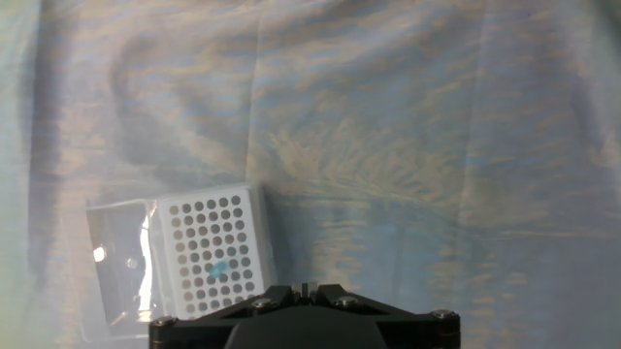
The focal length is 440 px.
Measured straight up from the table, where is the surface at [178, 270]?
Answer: 54 mm.
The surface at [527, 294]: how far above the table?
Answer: 0 mm.
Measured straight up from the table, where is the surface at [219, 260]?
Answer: 55 mm.
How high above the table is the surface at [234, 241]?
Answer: 54 mm.
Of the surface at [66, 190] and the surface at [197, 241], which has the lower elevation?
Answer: The surface at [66, 190].
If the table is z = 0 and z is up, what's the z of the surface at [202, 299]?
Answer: 55 mm.
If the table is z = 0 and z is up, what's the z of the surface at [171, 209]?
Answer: 53 mm.
